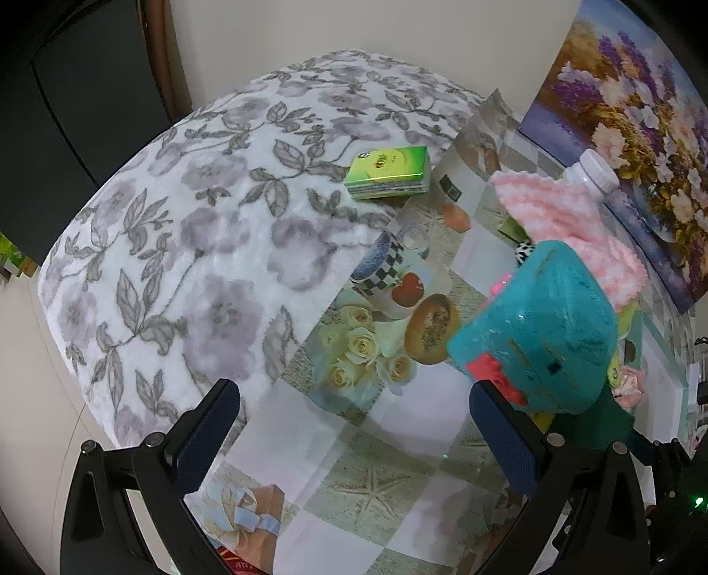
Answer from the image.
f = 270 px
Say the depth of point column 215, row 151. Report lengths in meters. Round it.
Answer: 0.22 meters
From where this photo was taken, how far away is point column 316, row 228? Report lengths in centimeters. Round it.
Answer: 20 centimeters
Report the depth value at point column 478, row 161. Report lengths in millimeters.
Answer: 252 millimeters
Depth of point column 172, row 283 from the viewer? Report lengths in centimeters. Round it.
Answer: 17 centimeters
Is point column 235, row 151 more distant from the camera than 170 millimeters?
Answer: yes
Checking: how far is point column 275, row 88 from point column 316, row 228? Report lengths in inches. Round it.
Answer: 11 inches
